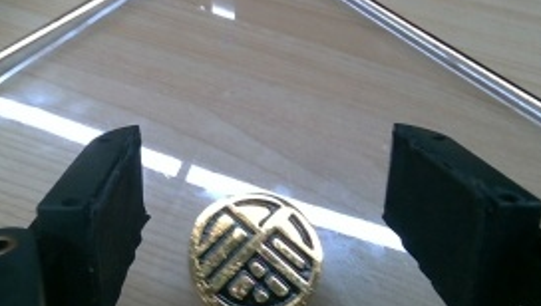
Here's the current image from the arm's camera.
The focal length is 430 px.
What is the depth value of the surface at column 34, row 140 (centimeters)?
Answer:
The camera is 14.7 cm from the surface at column 34, row 140.
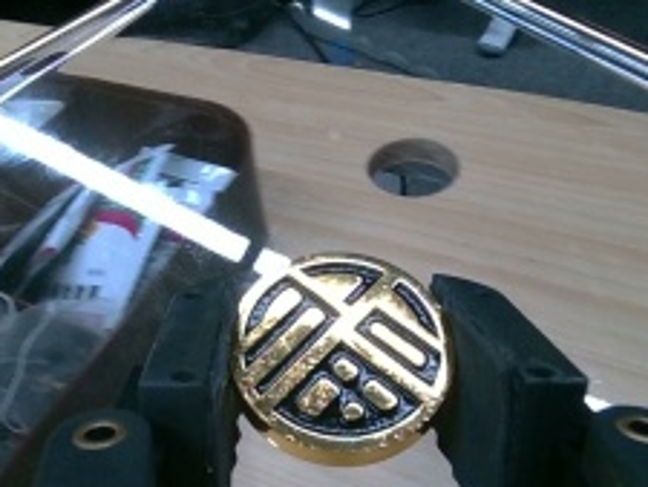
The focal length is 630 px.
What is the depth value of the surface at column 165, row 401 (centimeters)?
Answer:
The camera is 6.9 cm from the surface at column 165, row 401.
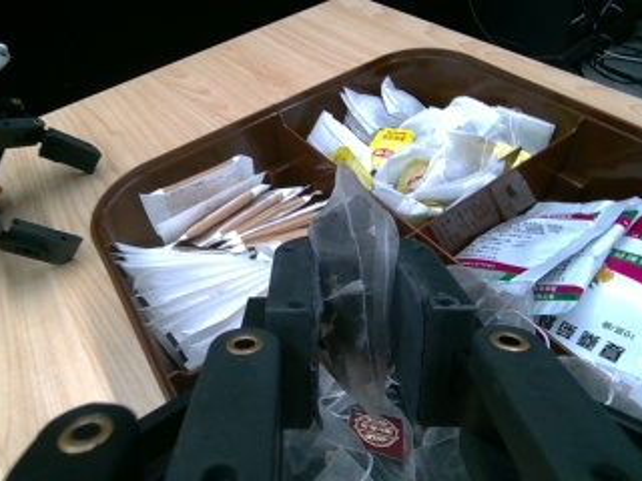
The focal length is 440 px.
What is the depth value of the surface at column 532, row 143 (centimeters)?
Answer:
The camera is 26.0 cm from the surface at column 532, row 143.
